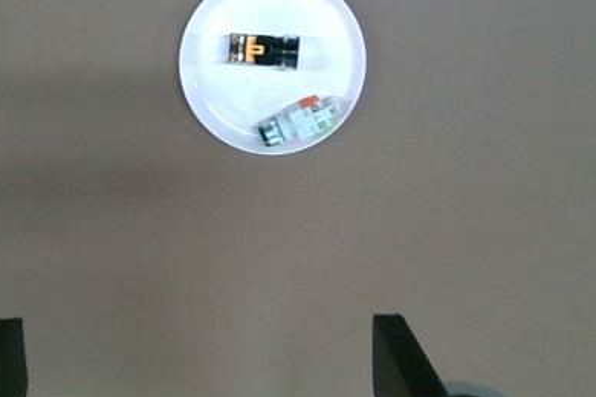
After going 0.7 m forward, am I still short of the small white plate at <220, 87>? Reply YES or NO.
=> NO
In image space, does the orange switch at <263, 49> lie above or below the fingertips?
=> above
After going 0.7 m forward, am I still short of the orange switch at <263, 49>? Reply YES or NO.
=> NO
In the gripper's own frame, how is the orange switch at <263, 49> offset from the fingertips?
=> 0.040 m to the right, then 0.072 m up, then 0.414 m forward
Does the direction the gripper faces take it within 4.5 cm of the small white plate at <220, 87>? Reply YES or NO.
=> YES
